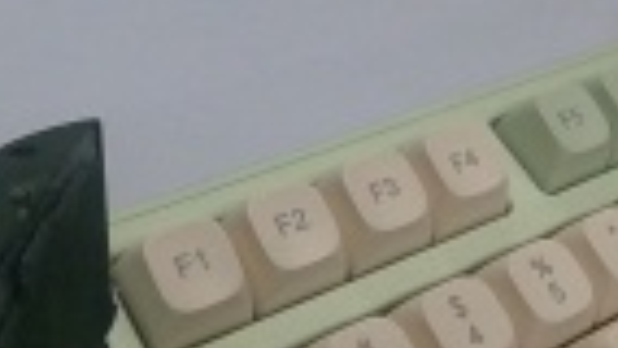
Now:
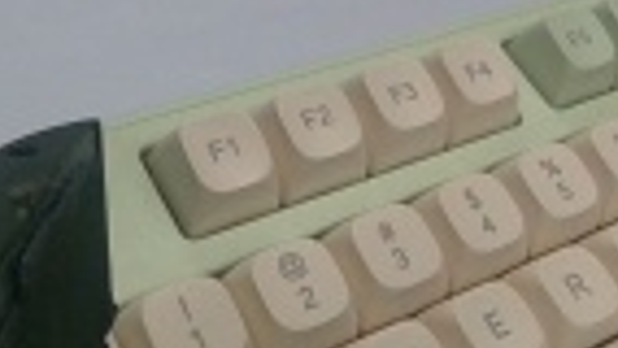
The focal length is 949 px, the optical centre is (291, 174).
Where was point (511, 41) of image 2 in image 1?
[499, 120]
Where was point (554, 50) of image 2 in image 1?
[545, 132]
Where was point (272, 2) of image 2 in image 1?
[252, 69]
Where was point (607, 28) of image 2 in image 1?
[600, 105]
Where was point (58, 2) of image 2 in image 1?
[29, 76]
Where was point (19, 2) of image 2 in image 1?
out of view
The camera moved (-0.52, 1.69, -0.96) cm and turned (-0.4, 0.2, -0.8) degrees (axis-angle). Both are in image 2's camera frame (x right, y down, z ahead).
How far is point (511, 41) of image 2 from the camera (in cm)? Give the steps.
In image 1: (499, 120)
Lens distortion: small
Corrected for the turn = (499, 120) rotated by (0.4, -0.2, 0.8) degrees = (496, 116)
Parallax in y = 116 - 41 = 75 px
Pixels from centre = 116 - 174 = -58 px
Depth = (focal length * move down - pixels from centre * move ahead) / parallax = (949 * 1.69 - (-58) * (-0.96)) / 75 = (1603.81 - 55.68) / 75 = 1548.13 / 75 = 20.6 cm
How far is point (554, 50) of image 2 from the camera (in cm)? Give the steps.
In image 1: (545, 132)
Lens distortion: small
Corrected for the turn = (545, 132) rotated by (0.4, -0.2, 0.8) degrees = (542, 129)
Parallax in y = 129 - 50 = 79 px
Pixels from centre = 129 - 174 = -45 px
Depth = (focal length * move down - pixels from centre * move ahead) / parallax = (949 * 1.69 - (-45) * (-0.96)) / 79 = (1603.81 - 43.2) / 79 = 1560.61 / 79 = 19.8 cm
